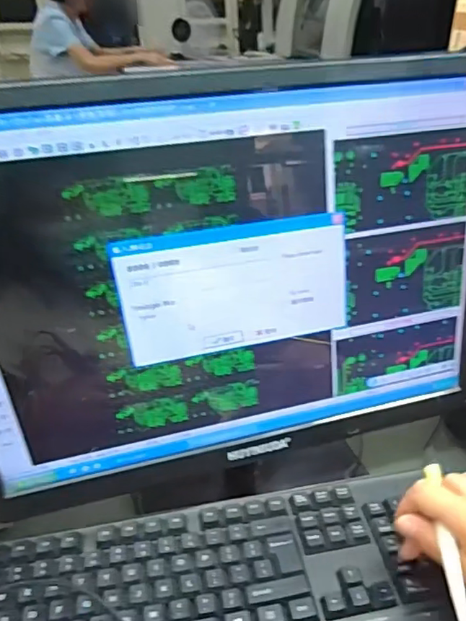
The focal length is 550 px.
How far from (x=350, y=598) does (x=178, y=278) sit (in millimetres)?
271

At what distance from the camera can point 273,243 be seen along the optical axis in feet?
1.418

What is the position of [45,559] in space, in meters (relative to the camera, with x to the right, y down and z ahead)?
(-0.148, 0.197, 0.416)

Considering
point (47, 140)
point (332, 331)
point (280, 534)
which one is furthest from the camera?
point (332, 331)

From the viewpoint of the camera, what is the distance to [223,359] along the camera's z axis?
0.448 m

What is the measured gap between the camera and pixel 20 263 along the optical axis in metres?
0.934

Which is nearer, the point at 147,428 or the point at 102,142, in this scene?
the point at 102,142

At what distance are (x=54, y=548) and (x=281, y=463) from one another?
22.7 centimetres

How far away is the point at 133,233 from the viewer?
0.406m

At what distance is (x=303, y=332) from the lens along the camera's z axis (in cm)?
45.5

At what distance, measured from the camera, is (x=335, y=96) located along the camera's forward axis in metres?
0.416

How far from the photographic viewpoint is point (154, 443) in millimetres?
450

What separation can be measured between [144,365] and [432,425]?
365mm

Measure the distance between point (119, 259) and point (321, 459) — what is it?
280mm

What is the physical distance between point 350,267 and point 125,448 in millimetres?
237

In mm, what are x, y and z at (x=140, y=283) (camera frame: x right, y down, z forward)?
(-66, -16, 417)

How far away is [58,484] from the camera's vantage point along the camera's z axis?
0.438m

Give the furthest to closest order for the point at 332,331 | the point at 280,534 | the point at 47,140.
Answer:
the point at 332,331 > the point at 280,534 > the point at 47,140

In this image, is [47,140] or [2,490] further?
[2,490]

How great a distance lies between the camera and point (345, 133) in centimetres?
42.4

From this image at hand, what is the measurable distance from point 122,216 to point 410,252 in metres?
0.233

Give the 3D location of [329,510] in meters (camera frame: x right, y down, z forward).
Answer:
(0.083, 0.172, 0.443)

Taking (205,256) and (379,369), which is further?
(379,369)
